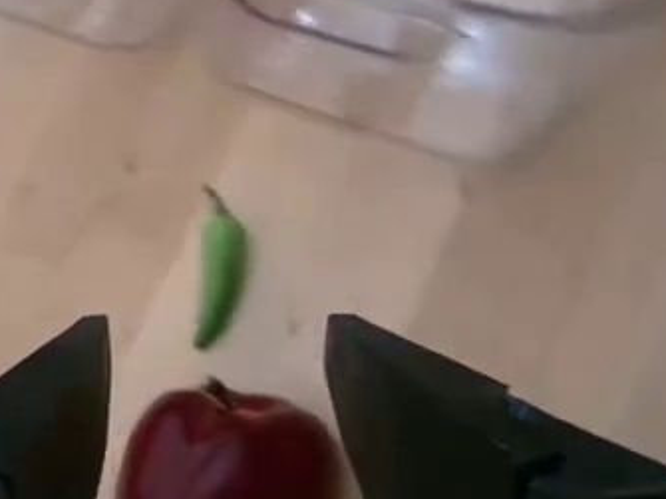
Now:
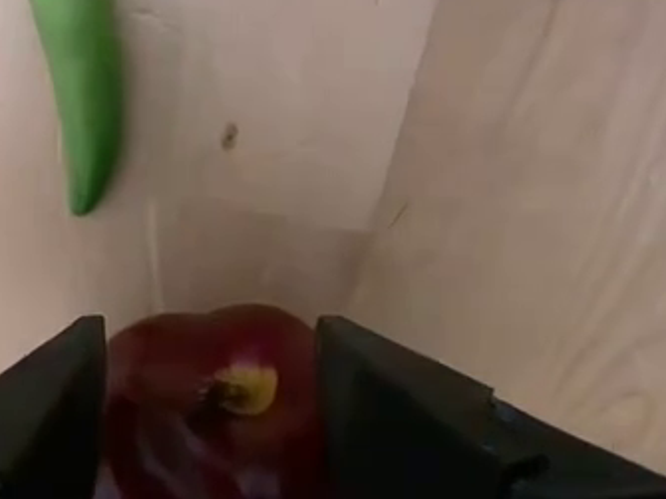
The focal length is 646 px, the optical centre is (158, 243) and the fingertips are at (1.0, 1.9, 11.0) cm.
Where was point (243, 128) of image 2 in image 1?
[302, 326]
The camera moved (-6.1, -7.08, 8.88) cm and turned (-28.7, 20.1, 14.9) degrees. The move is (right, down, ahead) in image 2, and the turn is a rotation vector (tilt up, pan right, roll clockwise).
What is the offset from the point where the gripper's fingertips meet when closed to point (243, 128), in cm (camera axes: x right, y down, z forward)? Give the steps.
Match in image 1: (302, 326)
Lens distortion: small
With the camera's turn undone = (302, 326) rotated by (28.7, -20.1, -14.9) degrees = (45, -20)
Shift in x = 45 - 243 = -198 px
Pixels from centre = 45 - 158 = -113 px
Depth = (focal length × move right - pixels from centre × move ahead) / shift = (646 × (-6.1) - (-113) × 8.88) / (-198) = (-3940.6 - (-1003.44)) / (-198) = -2937.16 / (-198) = 14.8 cm
Right of the camera = (x - centre x) × depth / focal length = (243 - 158) × 14.8 / 646 = 1.9 cm
Down from the camera = (y - centre y) × depth / focal length = (128 - 243) × 14.8 / 646 = -2.6 cm
From the fingertips = (right, down, depth) - fingertips = (1.9, -2.6, 14.8) - (1.0, 1.9, 11.0) = (0.9, -4.5, 3.8) cm
If I closed now, would that point be between the fingertips? no
